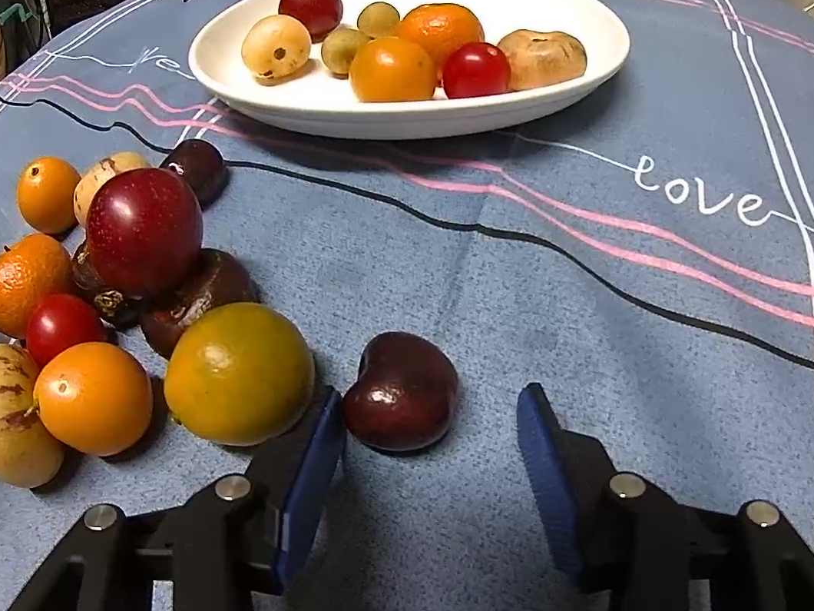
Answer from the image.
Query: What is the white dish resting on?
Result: A blue patterned cloth
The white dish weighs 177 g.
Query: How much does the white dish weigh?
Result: 177 g
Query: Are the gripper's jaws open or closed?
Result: Open
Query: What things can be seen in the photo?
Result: Assorted fruits, a white dish, a blue cloth and gripper jaws
Query: To grasp the dark red heart-shaped fruit seen at 402,400, what opening width is needed in cm? Answer in a sentence.
Result: From the image, the width of the dark red heart-shaped fruit seen at 402,400 is estimated at 2.6 cm.
